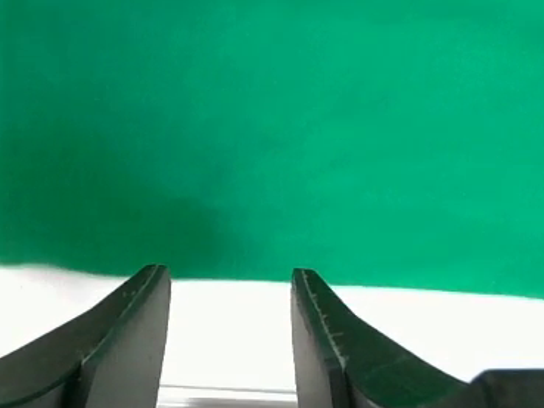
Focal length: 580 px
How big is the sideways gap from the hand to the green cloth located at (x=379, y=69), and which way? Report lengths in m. 0.047 metres to the right.
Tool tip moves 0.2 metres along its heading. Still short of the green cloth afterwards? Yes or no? No.
